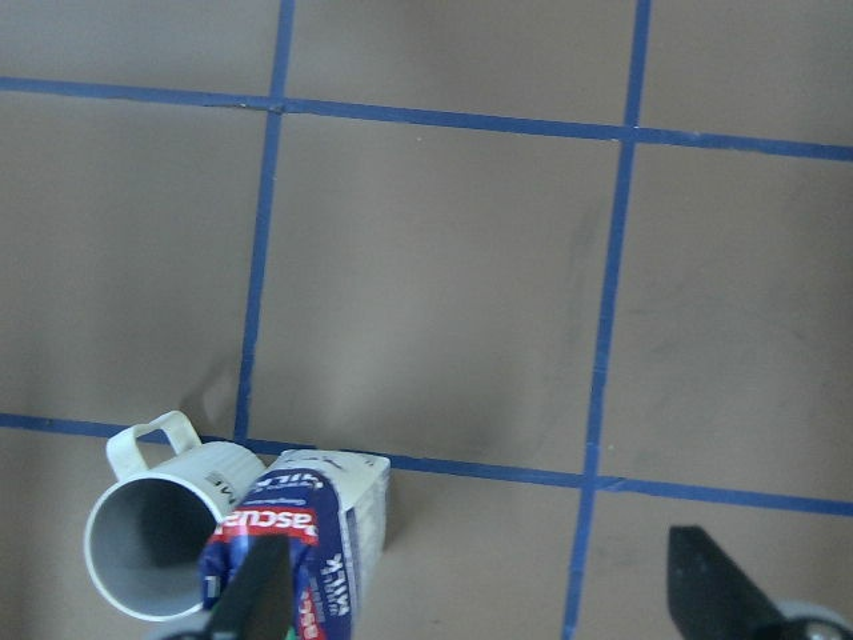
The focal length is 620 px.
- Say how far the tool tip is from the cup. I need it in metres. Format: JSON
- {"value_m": 0.308}
